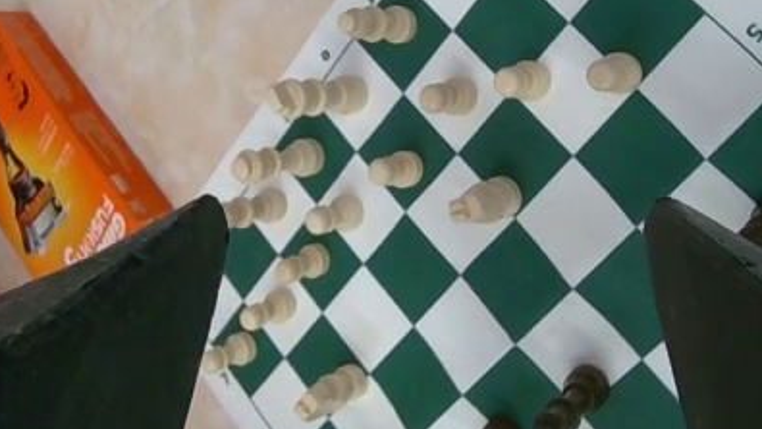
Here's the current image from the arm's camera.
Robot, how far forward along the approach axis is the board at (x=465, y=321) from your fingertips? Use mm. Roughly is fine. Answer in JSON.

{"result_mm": 60}

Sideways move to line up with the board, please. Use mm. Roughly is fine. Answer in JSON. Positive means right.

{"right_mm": 9}

